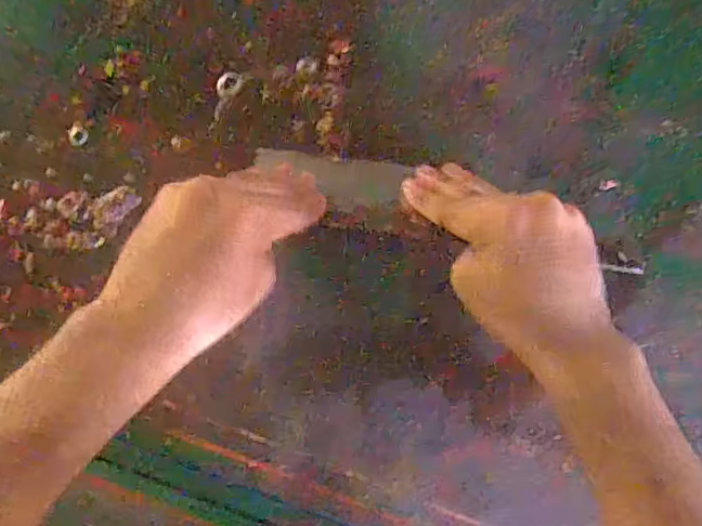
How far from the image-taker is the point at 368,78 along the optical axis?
44.7 centimetres

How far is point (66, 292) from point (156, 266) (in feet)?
0.459

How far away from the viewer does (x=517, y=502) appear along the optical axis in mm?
402

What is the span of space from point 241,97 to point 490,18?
0.646 ft

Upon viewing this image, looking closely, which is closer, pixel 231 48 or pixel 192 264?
pixel 192 264

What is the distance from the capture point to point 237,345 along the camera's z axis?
16.04 inches

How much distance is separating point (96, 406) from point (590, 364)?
26.7 cm

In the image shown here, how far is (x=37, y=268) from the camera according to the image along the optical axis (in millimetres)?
411

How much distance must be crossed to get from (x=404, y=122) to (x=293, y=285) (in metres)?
0.147

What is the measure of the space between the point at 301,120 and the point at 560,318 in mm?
224

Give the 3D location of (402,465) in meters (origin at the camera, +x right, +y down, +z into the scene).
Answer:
(0.034, 0.136, 0.404)

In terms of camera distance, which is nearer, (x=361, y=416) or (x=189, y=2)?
(x=361, y=416)

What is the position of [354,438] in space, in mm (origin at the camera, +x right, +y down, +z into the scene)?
(3, 119, 407)

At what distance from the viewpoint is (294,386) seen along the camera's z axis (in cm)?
41.1

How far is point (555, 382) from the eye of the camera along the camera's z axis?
344mm

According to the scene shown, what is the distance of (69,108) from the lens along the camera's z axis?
0.435 meters

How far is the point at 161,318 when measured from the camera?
310 millimetres

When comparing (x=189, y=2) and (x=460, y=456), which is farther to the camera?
(x=189, y=2)

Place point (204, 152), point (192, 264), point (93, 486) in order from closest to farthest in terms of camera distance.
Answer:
point (192, 264) < point (93, 486) < point (204, 152)

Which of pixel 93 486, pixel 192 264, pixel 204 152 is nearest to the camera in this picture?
pixel 192 264

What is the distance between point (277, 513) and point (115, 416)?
14.7 centimetres

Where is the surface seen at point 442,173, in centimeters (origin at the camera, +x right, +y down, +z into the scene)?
(6.4, -6.2, 42.0)

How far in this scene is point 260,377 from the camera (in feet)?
1.344
